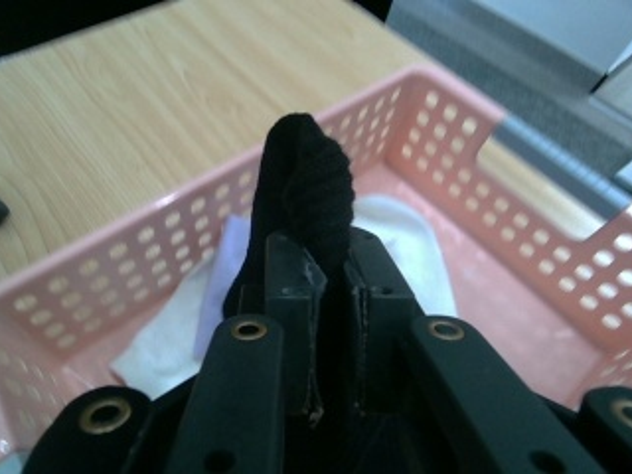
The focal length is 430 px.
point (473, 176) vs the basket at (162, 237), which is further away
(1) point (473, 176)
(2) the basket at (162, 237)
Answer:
(1) point (473, 176)
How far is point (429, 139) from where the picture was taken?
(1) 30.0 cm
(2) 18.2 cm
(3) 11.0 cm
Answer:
(1) 30.0 cm
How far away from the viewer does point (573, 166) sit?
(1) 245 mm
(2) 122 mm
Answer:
(1) 245 mm
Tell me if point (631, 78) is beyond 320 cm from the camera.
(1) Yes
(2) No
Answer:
(2) No
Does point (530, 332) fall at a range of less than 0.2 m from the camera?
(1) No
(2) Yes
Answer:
(1) No
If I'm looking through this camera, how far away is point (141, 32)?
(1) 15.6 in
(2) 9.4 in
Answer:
(1) 15.6 in
